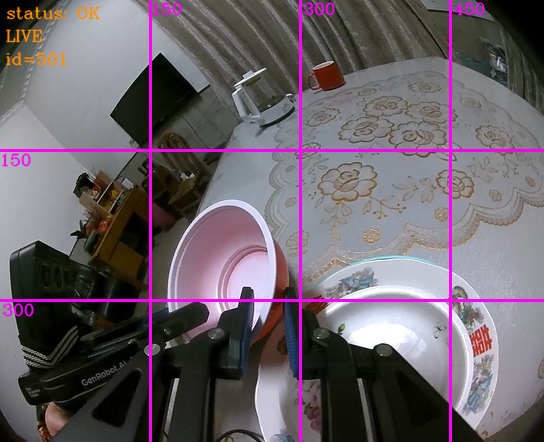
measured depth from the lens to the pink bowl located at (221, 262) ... 190 millimetres
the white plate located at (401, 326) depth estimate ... 132 millimetres
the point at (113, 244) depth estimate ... 2019 millimetres
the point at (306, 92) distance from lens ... 624 millimetres
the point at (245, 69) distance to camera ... 1366 millimetres
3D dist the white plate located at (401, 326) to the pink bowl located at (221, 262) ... 170 millimetres
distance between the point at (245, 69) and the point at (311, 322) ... 1966 millimetres
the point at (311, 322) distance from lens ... 89 millimetres
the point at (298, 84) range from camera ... 1409 millimetres
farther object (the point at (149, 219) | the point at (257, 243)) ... The point at (149, 219)
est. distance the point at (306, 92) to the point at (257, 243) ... 720 millimetres
